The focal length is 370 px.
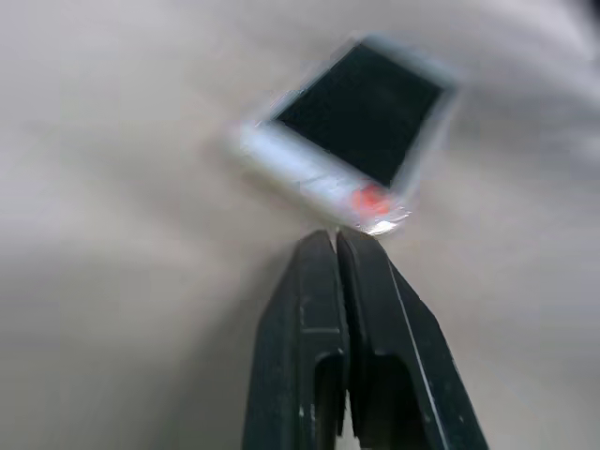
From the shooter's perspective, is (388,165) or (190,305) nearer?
(190,305)

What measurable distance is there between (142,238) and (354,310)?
0.184ft

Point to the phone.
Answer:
(362, 121)

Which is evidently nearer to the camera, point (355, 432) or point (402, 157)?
point (355, 432)

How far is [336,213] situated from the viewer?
112 mm

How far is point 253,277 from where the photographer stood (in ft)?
0.31

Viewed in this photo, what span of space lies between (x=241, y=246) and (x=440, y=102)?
0.12 m

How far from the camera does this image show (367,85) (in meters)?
0.16

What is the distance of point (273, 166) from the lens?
11.4cm

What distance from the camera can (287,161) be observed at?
0.381ft

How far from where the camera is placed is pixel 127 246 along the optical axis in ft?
0.29

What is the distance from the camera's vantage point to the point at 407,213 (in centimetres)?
12.2

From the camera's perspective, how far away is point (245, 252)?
3.83 inches

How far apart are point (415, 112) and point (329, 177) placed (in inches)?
2.54

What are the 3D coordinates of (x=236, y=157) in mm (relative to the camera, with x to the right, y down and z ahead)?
(-20, -21, 115)

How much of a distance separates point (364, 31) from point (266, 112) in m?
0.10

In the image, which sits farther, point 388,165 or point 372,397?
point 388,165

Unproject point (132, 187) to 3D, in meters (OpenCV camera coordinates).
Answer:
(-0.044, -0.010, 0.098)
